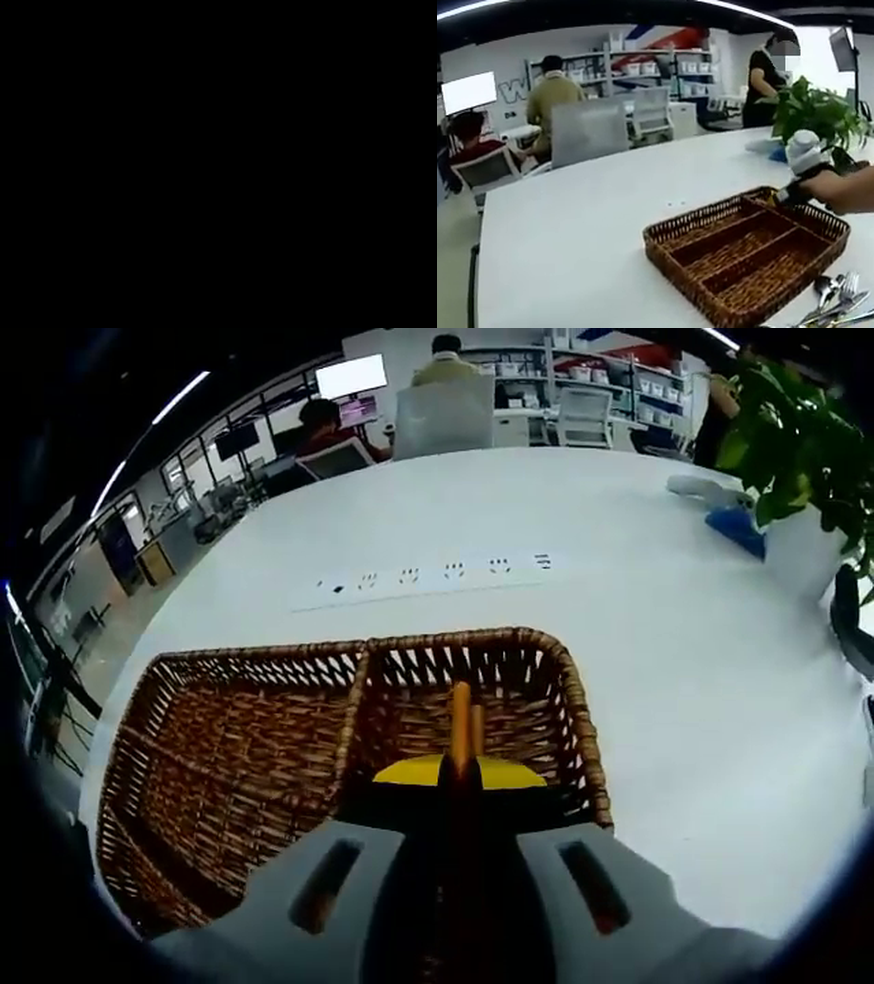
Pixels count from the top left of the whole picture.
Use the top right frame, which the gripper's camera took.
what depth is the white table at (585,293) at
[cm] 38 cm
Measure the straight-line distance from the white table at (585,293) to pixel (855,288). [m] 0.47 m
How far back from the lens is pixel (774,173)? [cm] 85 cm
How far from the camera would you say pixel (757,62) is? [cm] 169 cm
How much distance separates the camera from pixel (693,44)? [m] 6.48 m
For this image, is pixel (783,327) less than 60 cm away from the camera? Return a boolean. true
